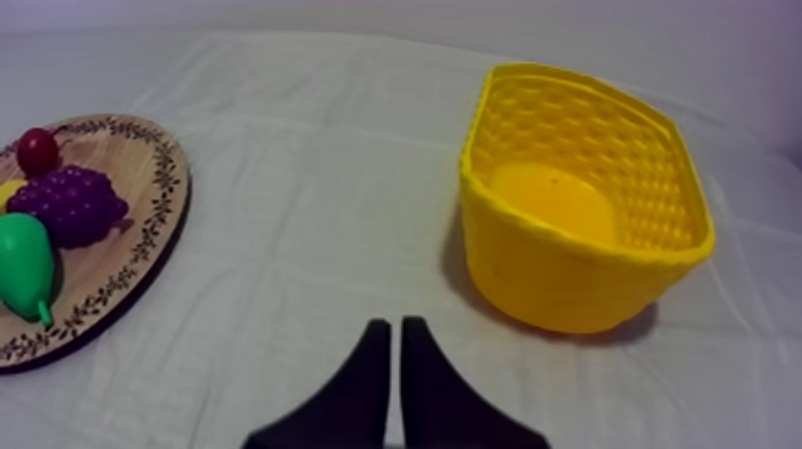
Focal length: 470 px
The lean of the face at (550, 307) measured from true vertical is 6°.
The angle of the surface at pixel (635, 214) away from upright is 17°.
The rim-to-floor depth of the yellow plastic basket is 10.2 centimetres.
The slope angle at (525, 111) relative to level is 83°.
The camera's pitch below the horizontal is 46°.
